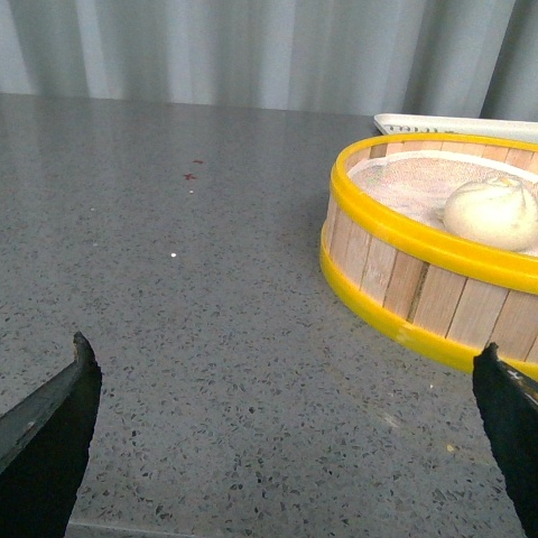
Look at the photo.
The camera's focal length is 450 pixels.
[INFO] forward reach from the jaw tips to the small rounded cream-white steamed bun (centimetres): 17.4
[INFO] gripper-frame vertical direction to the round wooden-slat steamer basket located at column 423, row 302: down
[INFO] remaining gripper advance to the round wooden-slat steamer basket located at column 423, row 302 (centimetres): 11.2
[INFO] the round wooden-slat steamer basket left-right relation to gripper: right
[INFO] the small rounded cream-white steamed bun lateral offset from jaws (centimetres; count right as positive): 14.3
